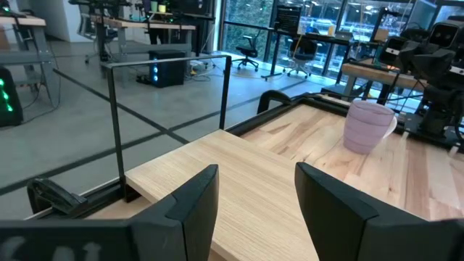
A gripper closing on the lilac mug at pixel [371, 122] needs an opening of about 91 millimetres.
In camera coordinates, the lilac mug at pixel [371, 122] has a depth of 489 millimetres.
